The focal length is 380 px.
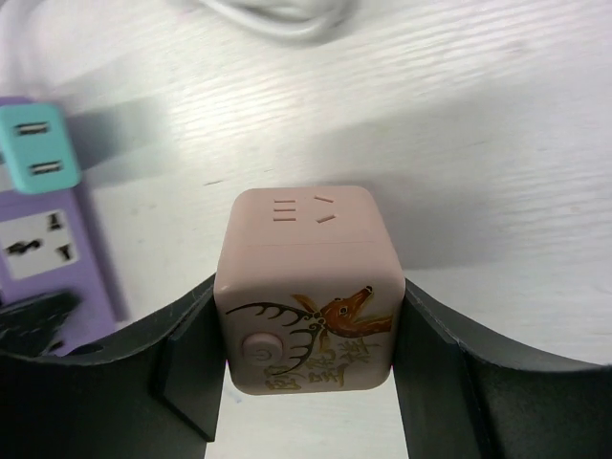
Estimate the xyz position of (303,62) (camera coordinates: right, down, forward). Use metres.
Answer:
(-0.004, -0.077, 0.167)

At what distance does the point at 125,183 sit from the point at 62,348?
10.5 centimetres

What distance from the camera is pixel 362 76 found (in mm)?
160

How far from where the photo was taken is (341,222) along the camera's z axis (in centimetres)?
12.5

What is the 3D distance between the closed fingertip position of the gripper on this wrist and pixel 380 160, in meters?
0.064

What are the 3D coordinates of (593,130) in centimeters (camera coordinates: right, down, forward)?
(10.5, -3.9, 13.9)

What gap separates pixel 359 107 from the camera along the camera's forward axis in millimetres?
165

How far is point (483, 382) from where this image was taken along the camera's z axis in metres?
0.062

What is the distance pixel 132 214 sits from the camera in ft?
0.757

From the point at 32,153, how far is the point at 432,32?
0.597 ft

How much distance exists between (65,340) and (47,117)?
0.428 ft

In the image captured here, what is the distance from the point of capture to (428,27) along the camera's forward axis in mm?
146

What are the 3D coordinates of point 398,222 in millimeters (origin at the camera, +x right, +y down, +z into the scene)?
(40, -6, 176)

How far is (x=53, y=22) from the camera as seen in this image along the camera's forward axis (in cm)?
20.4

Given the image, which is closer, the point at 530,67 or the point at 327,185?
the point at 530,67

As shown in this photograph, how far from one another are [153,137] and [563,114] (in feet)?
0.640

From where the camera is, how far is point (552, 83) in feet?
0.456

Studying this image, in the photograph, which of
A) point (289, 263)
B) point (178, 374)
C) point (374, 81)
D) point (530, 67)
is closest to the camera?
point (178, 374)

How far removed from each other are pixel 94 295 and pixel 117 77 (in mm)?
130

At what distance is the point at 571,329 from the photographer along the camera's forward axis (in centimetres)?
16.6

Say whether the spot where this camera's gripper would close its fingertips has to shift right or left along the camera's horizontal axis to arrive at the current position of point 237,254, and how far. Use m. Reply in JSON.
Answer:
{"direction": "left", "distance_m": 0.021}

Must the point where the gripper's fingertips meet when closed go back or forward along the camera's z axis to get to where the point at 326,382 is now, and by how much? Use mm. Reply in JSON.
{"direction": "back", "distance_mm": 26}

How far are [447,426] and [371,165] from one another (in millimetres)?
117

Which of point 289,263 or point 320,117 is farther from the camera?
point 320,117

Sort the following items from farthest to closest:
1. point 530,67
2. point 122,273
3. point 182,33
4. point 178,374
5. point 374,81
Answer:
1. point 122,273
2. point 182,33
3. point 374,81
4. point 530,67
5. point 178,374

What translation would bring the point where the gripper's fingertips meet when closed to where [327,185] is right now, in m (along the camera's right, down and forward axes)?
(0.008, -0.042, 0.032)

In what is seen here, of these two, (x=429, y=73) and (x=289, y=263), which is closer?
(x=289, y=263)
